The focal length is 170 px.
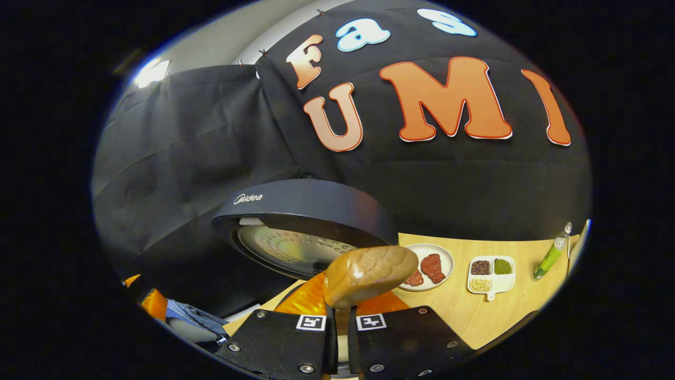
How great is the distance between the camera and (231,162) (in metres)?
0.703

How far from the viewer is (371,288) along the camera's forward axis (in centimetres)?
7.1

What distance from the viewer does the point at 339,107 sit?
0.570 m

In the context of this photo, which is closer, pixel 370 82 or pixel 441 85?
pixel 441 85

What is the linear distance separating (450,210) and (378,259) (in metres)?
0.552

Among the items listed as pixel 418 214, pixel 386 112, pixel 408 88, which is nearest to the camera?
pixel 408 88

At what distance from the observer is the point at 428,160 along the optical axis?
47.9 centimetres

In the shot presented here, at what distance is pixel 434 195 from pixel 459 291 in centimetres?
36.3

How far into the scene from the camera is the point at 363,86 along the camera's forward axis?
0.476m

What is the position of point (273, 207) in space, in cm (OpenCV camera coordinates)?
(-3.7, 0.9, 9.0)

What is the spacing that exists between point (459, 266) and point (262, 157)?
1.002 metres

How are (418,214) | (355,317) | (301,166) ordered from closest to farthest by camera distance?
(355,317) → (418,214) → (301,166)

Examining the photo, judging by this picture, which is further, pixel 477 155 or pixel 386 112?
pixel 386 112

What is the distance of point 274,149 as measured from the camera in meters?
0.861

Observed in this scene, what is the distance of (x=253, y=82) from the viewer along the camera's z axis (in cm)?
77.1

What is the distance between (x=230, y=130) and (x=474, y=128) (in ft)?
3.384

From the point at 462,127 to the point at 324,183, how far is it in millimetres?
486

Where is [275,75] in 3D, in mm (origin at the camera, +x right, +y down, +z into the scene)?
(-345, -724, 649)

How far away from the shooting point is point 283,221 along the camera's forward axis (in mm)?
91

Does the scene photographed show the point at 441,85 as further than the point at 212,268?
No

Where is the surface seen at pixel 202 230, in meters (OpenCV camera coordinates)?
(-0.649, 0.196, 0.590)

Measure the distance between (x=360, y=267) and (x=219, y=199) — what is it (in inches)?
33.79

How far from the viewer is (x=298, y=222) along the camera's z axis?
3.54 inches
